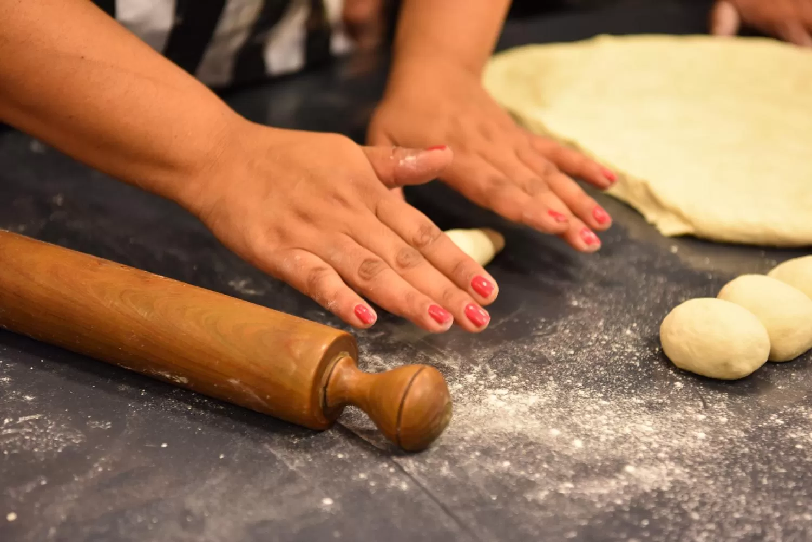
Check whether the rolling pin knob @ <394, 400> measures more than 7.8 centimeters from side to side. no
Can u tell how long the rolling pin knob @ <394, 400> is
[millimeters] 61 millimeters
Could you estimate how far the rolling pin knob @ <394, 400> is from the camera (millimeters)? 553 millimeters
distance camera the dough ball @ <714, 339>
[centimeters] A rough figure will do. 62 centimeters
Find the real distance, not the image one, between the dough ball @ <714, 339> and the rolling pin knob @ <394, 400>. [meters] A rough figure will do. 0.18 meters
